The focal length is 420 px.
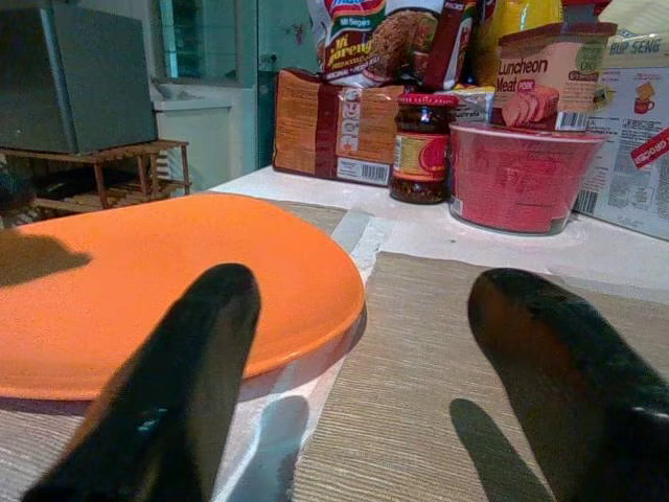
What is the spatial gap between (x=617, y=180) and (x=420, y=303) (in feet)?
0.931

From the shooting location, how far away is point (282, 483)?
0.126 m

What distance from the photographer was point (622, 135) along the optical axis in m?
0.379

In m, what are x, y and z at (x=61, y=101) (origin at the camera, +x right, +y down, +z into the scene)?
(-0.814, -0.436, 1.264)

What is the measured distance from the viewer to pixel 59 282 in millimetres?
224

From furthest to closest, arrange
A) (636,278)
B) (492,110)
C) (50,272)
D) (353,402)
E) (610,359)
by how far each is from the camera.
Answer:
(492,110) → (636,278) → (50,272) → (353,402) → (610,359)

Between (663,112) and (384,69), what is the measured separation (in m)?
0.260

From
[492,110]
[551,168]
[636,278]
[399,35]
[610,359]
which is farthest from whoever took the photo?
[399,35]

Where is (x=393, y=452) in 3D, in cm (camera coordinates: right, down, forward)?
(2.0, 6.7, 13.8)

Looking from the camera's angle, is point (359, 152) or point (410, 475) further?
point (359, 152)

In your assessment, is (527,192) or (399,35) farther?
(399,35)

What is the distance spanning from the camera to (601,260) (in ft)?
1.032

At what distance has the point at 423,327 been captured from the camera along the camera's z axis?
8.28 inches

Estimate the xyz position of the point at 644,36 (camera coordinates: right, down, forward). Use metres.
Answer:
(0.260, -0.176, 0.352)

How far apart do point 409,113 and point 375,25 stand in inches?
4.57

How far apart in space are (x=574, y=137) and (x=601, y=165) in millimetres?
106

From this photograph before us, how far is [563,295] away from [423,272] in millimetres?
195

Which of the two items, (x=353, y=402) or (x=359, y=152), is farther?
(x=359, y=152)

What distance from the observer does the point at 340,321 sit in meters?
0.184

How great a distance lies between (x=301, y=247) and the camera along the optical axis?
0.876 feet

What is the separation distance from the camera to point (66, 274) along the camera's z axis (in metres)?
0.232

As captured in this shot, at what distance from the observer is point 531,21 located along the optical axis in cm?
41.2

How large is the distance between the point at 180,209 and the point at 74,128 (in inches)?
48.76
